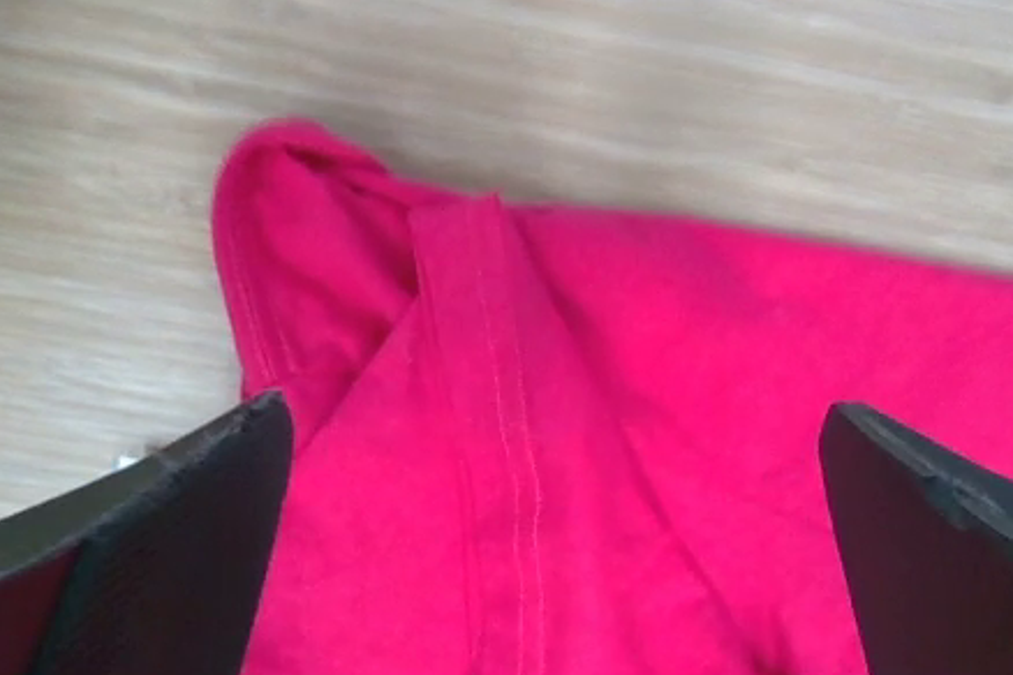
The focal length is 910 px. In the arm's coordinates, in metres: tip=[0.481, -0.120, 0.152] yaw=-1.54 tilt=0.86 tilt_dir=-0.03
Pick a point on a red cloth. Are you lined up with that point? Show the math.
Red cloth: at (553, 627)
Spot straight below the gripper: (539, 359)
Offset right in the picture ≈ 0.004 m
Offset up in the picture ≈ -0.084 m
Picture right, in the arm's axes = (cos(yaw), sin(yaw)) = (cos(-1.54), sin(-1.54)) = (0.031, -1.000)
Picture up, in the arm's axes = (-sin(yaw), cos(yaw)) = (1.000, 0.031)
Move = offset right × picture right + offset up × picture up = 0.004 × (0.031, -1.000) + (-0.084) × (1.000, 0.031) = (-0.084, -0.007) m
Target = tip + move = (0.481, -0.120) + (-0.084, -0.007) = (0.397, -0.127) m
Length of the move = √((-0.084)² + (-0.007)²) = 0.084 m
Lined up (within 0.02 m)? 0.084 ≥ 0.02, so no
